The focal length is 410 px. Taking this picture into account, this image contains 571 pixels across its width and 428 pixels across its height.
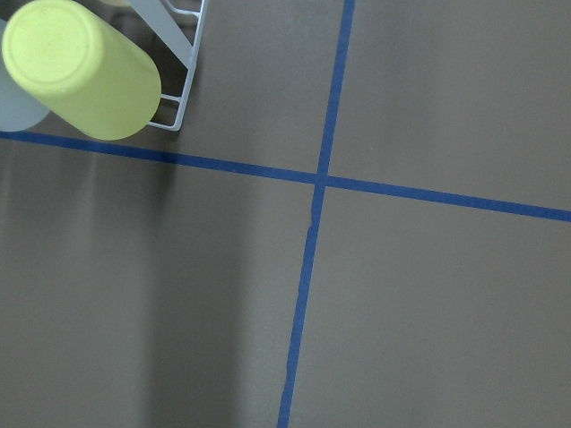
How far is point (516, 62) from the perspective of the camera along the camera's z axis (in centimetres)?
37.5

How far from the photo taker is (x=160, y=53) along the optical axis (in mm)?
383

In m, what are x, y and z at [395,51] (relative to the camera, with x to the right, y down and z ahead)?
(0.101, -0.149, 0.377)

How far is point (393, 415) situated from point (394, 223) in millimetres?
181

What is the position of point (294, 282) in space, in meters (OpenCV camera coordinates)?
(0.008, 0.064, 0.386)

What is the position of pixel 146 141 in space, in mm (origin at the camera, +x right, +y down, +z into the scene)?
(-129, -68, 386)

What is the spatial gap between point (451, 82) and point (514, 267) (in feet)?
0.587

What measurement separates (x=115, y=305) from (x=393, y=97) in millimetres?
324

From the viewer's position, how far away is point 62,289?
392 mm

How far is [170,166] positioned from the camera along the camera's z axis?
0.386 metres

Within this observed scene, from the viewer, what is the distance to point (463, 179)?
1.242 ft

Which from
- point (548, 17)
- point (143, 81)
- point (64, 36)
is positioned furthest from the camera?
point (548, 17)

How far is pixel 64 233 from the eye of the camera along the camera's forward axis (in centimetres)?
39.0

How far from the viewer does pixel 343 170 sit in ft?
1.252

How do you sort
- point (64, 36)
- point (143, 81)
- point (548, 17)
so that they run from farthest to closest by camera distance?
point (548, 17) → point (143, 81) → point (64, 36)

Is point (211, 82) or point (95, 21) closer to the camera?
point (95, 21)

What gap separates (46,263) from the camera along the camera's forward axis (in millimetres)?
392

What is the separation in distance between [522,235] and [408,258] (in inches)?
4.16

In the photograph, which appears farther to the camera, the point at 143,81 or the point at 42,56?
the point at 143,81

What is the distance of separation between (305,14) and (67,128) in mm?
244

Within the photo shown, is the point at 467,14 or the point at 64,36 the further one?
the point at 467,14

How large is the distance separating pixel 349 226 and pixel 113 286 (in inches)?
8.98

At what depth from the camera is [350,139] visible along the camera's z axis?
38.1 cm
